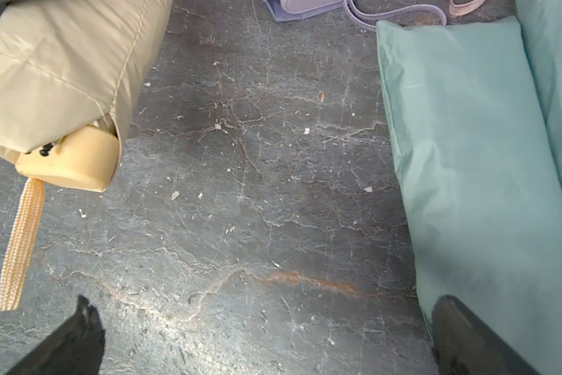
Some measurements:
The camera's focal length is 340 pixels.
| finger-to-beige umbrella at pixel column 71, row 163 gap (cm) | 11.1 |
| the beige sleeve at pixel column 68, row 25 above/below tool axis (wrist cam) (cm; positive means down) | -6.2 |
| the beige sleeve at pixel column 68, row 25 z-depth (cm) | 16.0 |
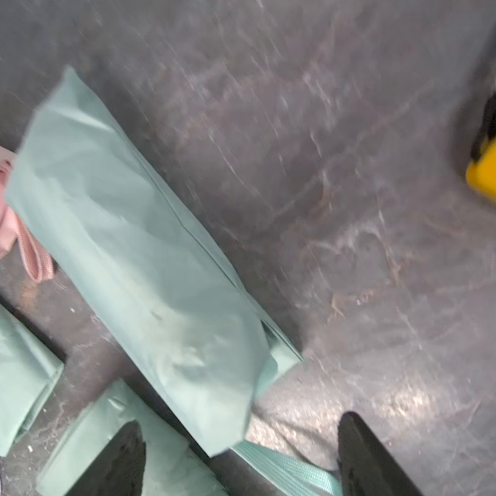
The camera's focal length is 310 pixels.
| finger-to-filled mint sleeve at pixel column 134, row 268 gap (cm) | 7.9 |
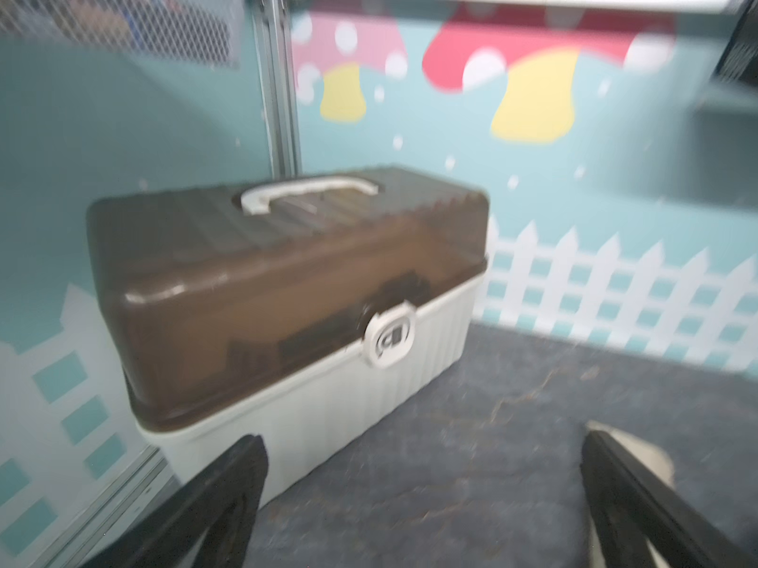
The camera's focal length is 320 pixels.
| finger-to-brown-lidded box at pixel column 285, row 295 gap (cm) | 14.4 |
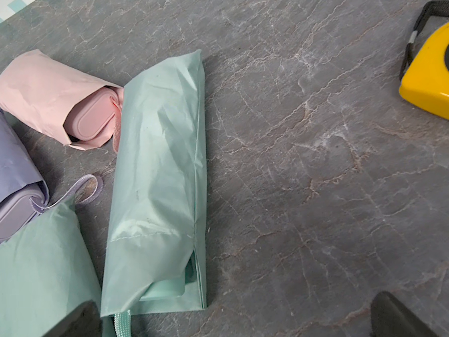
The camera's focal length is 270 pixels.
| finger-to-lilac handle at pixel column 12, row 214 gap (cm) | 24.7 |
